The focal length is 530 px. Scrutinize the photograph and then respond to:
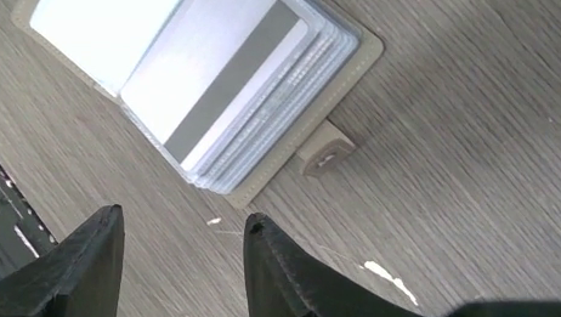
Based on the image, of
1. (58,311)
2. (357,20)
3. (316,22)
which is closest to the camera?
(58,311)

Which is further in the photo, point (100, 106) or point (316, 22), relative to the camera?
point (100, 106)

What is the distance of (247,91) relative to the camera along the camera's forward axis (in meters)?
0.224

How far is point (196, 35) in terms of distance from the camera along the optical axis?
0.752 feet

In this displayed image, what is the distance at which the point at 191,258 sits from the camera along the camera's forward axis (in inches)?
11.06

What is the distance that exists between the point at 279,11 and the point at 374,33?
4.4 cm

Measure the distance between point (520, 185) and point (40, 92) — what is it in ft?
0.796

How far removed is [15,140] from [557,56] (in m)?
0.275

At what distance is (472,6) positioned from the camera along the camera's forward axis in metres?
0.221

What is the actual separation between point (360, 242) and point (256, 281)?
0.146 metres

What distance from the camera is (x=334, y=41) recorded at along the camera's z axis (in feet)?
0.717

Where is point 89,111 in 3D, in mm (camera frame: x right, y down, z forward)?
(-105, -26, 277)

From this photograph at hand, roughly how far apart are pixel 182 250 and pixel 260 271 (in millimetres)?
180

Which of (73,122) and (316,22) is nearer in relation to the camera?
(316,22)

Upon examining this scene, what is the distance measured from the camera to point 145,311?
0.973ft

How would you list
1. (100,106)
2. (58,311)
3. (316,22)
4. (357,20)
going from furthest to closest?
(100,106)
(357,20)
(316,22)
(58,311)

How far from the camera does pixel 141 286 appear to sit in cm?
29.3

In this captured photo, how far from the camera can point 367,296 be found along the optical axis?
0.090 metres

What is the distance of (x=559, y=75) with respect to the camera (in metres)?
0.219

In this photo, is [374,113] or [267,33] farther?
[374,113]

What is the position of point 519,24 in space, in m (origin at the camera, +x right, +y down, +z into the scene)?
(0.090, -0.051, 0.219)

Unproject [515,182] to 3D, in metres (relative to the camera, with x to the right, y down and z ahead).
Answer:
(0.094, 0.010, 0.232)

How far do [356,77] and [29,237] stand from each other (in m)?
0.220
